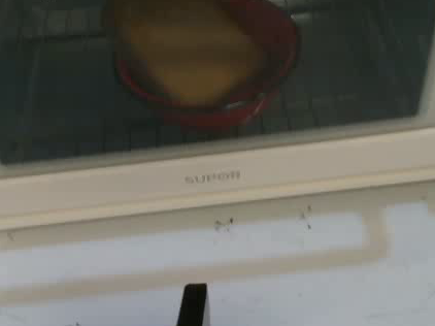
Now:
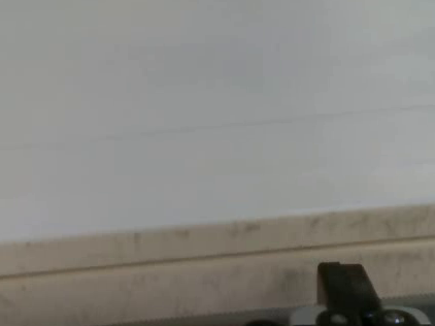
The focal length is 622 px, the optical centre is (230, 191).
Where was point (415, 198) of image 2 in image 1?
out of view
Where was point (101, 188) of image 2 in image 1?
out of view
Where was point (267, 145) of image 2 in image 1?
out of view
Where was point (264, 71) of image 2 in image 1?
out of view
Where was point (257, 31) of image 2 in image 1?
out of view
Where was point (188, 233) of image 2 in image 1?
out of view
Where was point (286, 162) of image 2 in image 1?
out of view
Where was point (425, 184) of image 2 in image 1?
out of view
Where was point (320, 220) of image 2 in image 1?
out of view
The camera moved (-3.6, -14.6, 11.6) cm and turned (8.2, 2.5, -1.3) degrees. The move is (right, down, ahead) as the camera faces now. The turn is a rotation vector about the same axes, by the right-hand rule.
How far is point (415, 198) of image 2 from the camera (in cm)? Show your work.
Match in image 1: out of view, so can't triangulate
Depth: about 22.3 cm
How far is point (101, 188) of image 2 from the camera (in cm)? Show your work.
Match in image 1: out of view, so can't triangulate
Depth: about 23.5 cm
